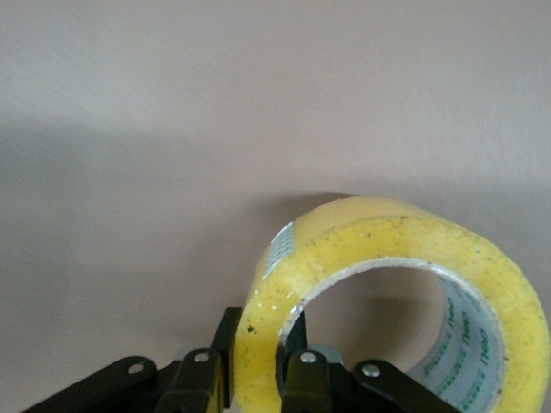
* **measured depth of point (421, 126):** 18 cm
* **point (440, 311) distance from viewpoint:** 20 cm
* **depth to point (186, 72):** 18 cm
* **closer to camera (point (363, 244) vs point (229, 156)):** Point (363, 244)
